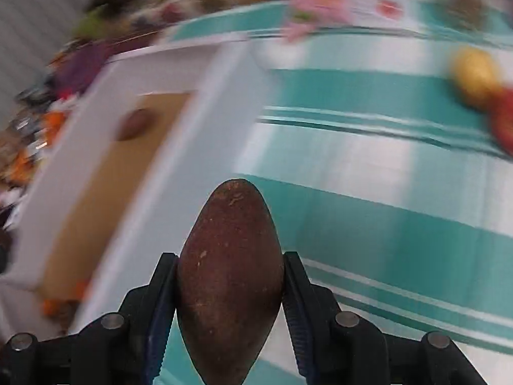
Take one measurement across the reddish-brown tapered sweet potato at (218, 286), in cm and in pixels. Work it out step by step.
Actual span ≈ 3.4 cm
Edge pixels: (177, 284), (281, 291)
Span in pixels = √((281 − 177)² + (291 − 284)²) = 104 px
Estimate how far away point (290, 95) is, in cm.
40.2
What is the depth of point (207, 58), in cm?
39.9
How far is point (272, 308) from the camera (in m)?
0.094
